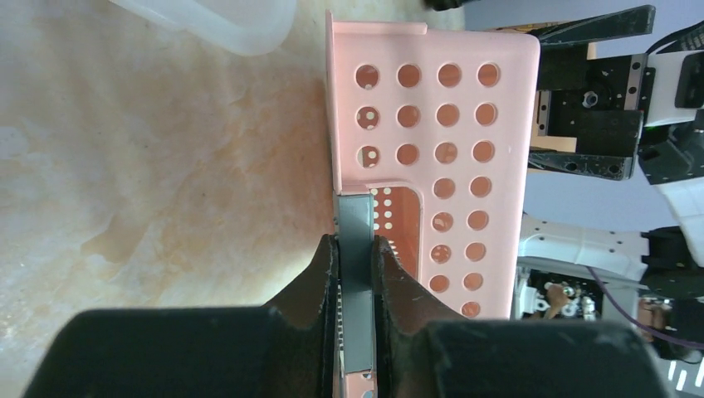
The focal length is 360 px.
Say the depth of the table near (149, 182). [centimeters] approximately 25.0 centimeters
The spot at pixel (550, 233) closer than the pink container near (432, 124)? nope
How far back from the lens is the spot at pixel (265, 114) (centimeters)? approximately 33.2 centimeters
How far from the camera would you say the spot at pixel (159, 201) is (centimeters)? approximately 25.8 centimeters
Say which is nearer to the lens: the spot at pixel (128, 290) or the spot at pixel (464, 245). the spot at pixel (464, 245)
